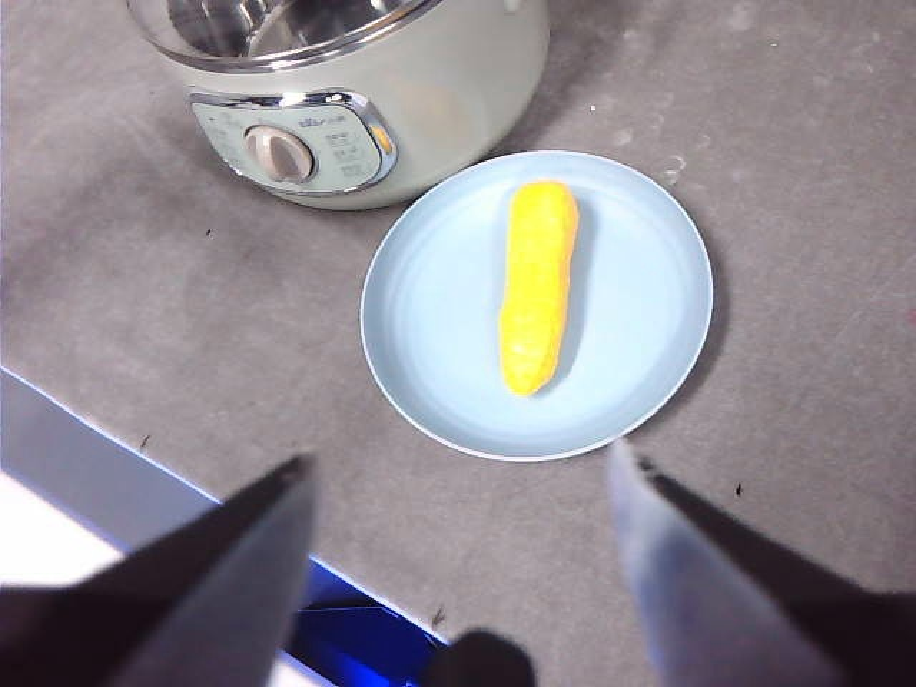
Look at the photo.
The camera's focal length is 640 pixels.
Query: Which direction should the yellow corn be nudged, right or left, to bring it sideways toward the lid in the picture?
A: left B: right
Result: A
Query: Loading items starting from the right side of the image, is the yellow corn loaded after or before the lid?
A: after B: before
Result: B
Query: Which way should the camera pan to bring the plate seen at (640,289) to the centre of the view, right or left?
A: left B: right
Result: B
